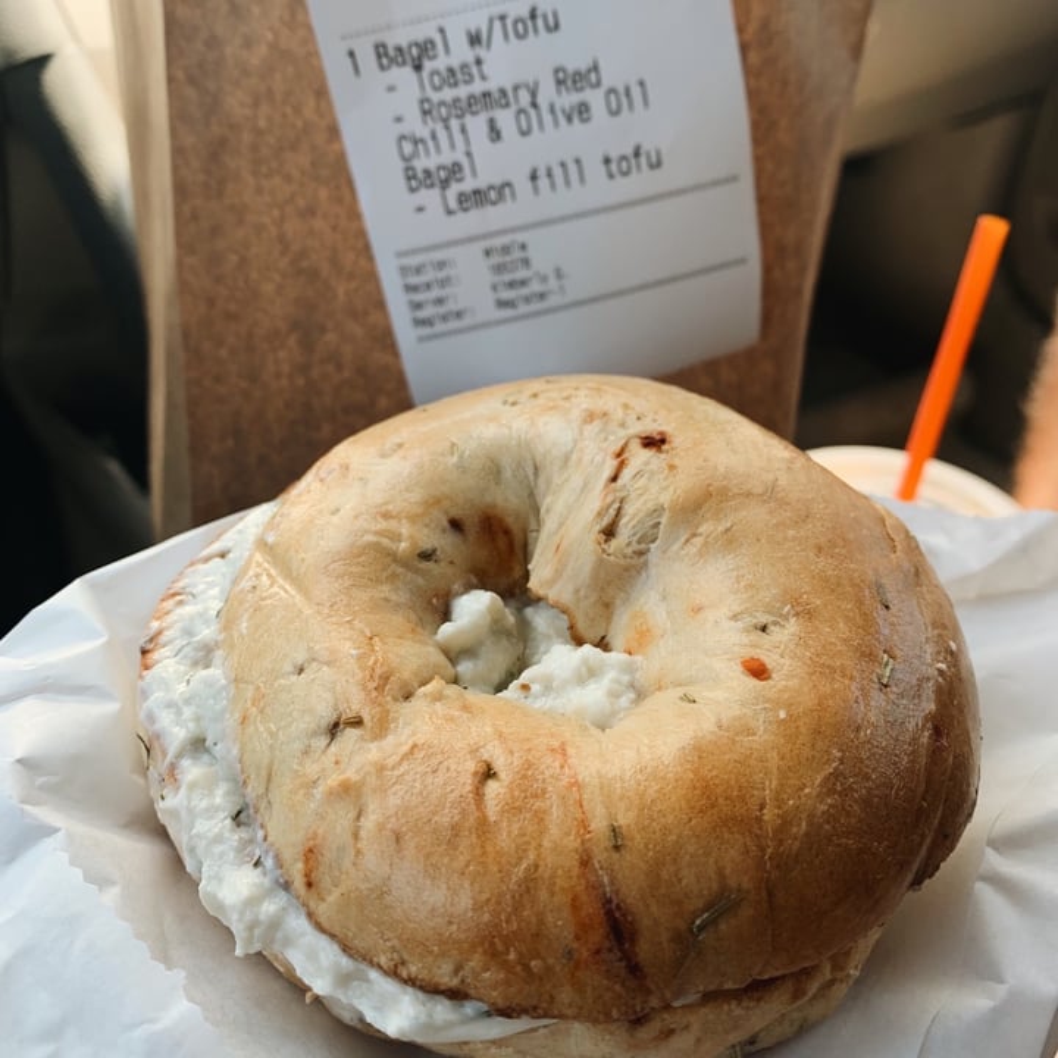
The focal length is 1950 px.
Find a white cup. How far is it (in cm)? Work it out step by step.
Pixel: (930, 485)
Edges: (808, 451), (1020, 509)
Span in pixels = √((1020 − 808)² + (509 − 451)²) = 220 px
Physical span ≈ 6.5 cm
Distance from the camera = focal length × physical span / span in pixels = 1950 × 6.5 / 220 = 57.6 cm
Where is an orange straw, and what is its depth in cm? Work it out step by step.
Pixel: (952, 347)
Edges: (905, 497), (997, 218)
Span in pixels = √((997 − 905)² + (497 − 218)²) = 294 px
Physical span ≈ 8.0 cm
Distance from the camera = focal length × physical span / span in pixels = 1950 × 8.0 / 294 = 53.1 cm
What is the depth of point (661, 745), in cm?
38.8
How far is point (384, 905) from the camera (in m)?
0.381
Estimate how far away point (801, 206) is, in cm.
55.6
